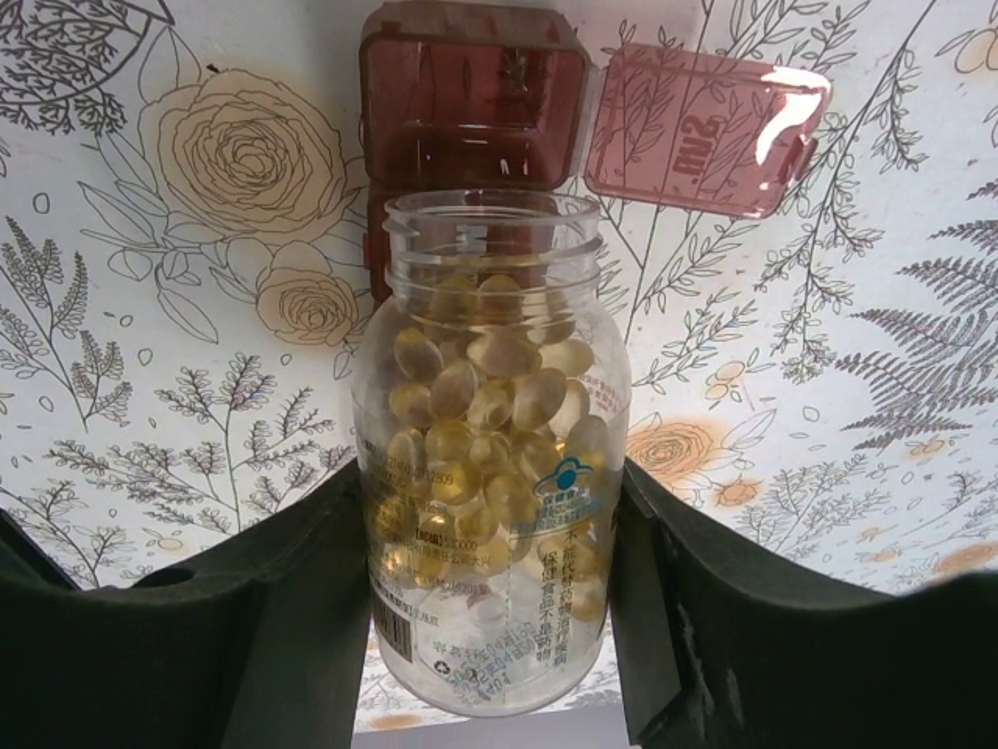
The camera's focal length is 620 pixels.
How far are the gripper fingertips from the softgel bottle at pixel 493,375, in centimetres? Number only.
5.5
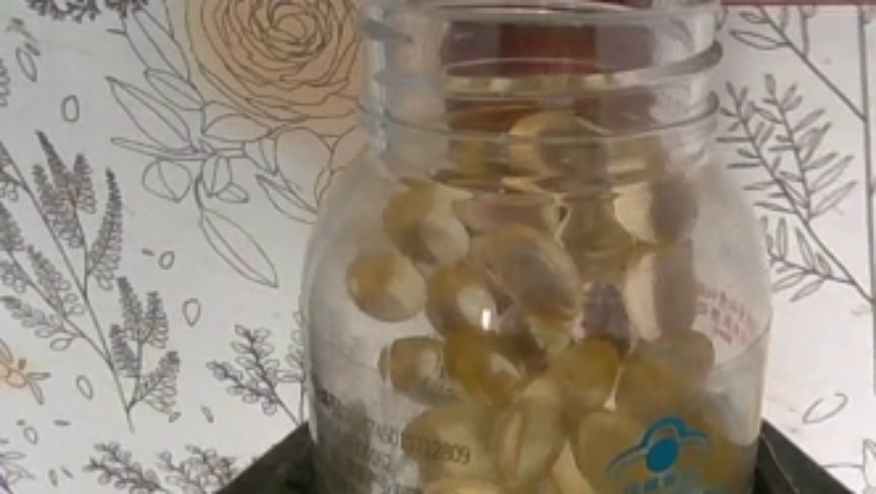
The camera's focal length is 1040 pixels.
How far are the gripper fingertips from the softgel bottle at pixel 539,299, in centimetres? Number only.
5.7
